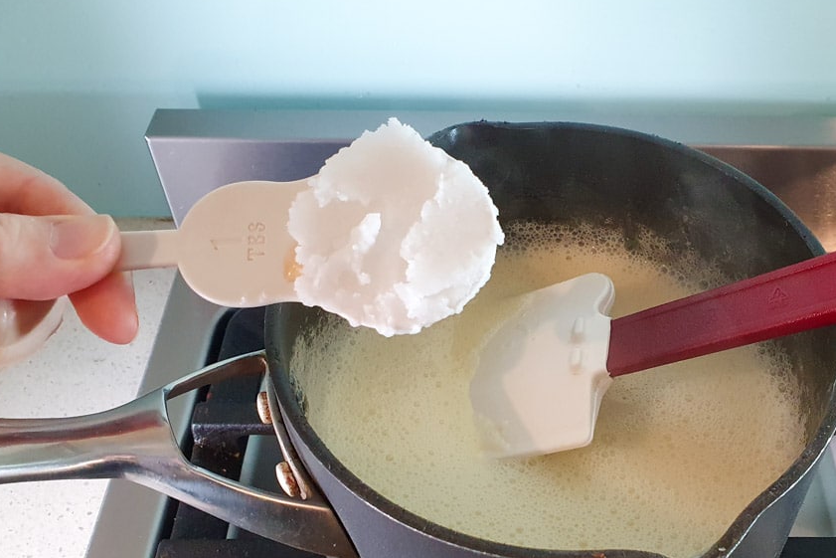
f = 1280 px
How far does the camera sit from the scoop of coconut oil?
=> 12.6 inches
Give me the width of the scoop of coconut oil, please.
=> 2.0 inches
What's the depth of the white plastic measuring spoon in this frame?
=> 12.4 inches
